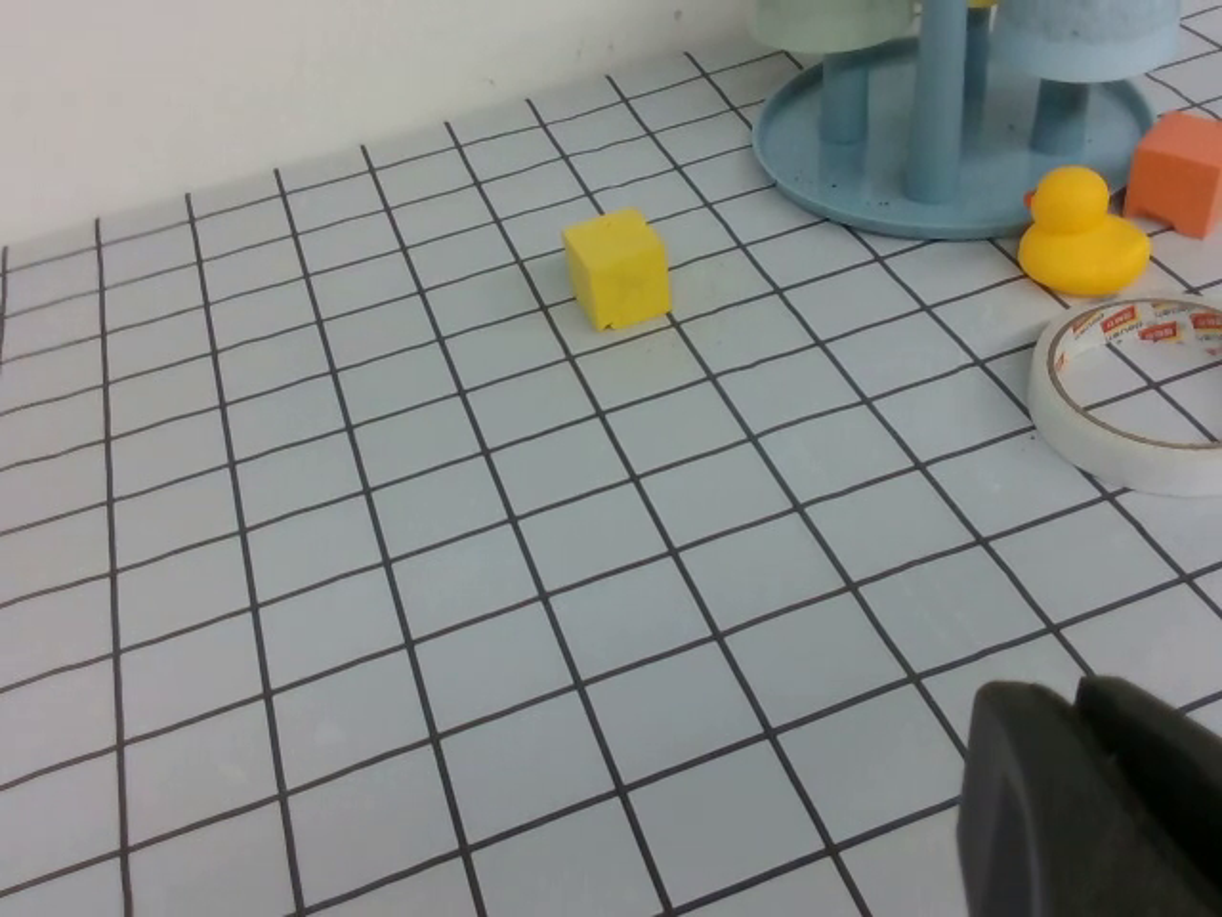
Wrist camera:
- Copying the photo's arrangement of the yellow block at (617, 253) and the toy duck onto a shelf, which side would the yellow block at (617, 253) occupy, right or left?
- Left
- If someone pokes the right side of the yellow block at (617, 253) from the camera's perspective, does it slide farther or closer with respect to the toy duck?
- Farther
- If the camera wanted to lean toward the tape roll, which way would it lean, left or right?
- Right
- If the photo is cropped starting at the lower edge, would the yellow block at (617, 253) be removed before the tape roll?
- No
